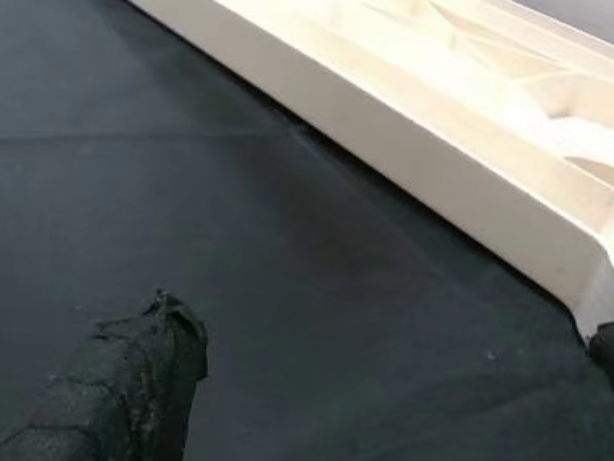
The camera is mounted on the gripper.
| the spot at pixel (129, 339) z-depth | 0.09 meters |
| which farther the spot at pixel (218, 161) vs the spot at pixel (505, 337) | The spot at pixel (218, 161) |
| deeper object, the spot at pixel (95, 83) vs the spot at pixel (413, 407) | The spot at pixel (95, 83) |
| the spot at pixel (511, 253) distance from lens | 0.29 meters |
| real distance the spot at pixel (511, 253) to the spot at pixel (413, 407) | 0.10 meters |
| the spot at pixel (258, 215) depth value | 0.31 meters |
